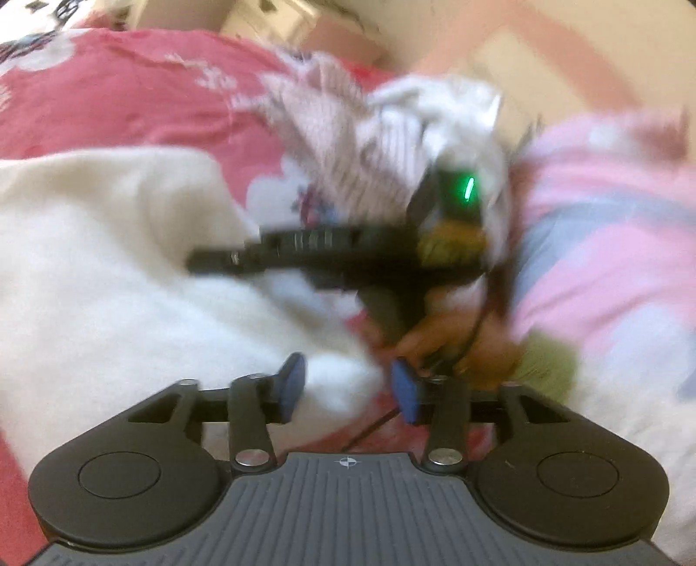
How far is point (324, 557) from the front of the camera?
3.7cm

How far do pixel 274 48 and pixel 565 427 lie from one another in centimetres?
68.6

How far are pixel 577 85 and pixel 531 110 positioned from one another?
180 millimetres

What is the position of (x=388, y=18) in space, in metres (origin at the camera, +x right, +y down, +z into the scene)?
(0.143, -1.017, 0.922)

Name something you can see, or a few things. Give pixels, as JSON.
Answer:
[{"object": "fluffy white garment", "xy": [109, 261]}]

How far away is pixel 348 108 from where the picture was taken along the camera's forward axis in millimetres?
332

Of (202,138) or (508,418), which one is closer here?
(508,418)

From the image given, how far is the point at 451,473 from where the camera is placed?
5.8 cm

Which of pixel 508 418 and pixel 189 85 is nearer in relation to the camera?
pixel 508 418

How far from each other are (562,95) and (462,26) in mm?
393

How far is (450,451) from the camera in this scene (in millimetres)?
63

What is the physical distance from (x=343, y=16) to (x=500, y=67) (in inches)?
20.62

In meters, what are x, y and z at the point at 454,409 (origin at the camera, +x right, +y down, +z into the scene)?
(0.028, 0.033, 0.080)

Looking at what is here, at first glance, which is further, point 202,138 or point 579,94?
point 579,94

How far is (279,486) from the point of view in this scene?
5.3 cm

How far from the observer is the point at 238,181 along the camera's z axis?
30.5cm

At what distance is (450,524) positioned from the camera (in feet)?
0.141

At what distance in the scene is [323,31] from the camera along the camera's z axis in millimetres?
782
